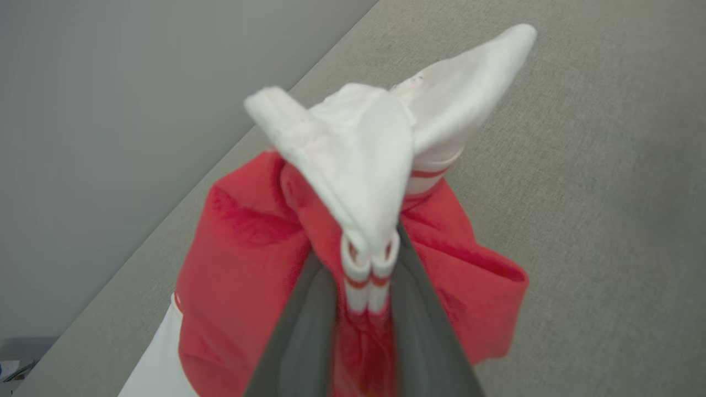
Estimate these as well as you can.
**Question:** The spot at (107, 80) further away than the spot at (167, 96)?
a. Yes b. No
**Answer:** b. No

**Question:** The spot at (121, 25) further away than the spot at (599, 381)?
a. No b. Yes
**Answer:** b. Yes

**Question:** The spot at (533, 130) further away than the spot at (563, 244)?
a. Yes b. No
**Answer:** a. Yes

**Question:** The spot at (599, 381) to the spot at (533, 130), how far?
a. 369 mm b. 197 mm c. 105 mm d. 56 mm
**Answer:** b. 197 mm

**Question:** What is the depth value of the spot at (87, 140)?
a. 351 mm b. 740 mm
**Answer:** a. 351 mm

